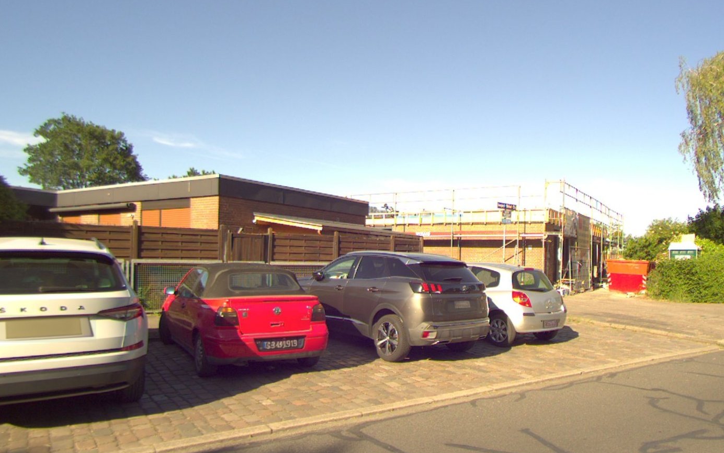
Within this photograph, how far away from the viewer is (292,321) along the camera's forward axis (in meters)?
6.58

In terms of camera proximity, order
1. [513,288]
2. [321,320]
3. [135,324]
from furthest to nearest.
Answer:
[513,288] → [321,320] → [135,324]

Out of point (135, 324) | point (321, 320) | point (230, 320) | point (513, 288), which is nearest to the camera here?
point (135, 324)

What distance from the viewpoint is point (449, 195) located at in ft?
76.9

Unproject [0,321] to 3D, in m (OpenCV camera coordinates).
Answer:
(-2.99, 0.76, 4.40)

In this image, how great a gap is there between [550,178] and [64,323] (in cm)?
1910

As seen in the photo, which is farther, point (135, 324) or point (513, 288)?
point (513, 288)

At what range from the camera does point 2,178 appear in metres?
10.3

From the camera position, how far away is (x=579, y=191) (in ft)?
78.9

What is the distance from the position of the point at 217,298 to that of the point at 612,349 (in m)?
6.83

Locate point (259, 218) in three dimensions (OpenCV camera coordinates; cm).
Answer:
(-320, -23, 1642)

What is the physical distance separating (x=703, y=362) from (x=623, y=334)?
308 centimetres

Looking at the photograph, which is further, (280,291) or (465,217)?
(465,217)

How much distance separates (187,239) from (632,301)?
13936mm

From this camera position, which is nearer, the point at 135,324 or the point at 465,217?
the point at 135,324

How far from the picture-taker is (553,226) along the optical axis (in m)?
24.3

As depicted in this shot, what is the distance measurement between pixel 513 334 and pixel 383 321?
3.58 metres

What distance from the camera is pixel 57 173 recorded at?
67792 mm

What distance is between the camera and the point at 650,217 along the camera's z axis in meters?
42.0

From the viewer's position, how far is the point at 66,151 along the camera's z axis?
217 ft

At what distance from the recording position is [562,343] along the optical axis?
30.4 ft

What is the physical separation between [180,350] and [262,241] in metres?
5.23

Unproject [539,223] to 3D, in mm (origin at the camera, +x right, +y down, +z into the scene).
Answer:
(7701, -121, 22054)
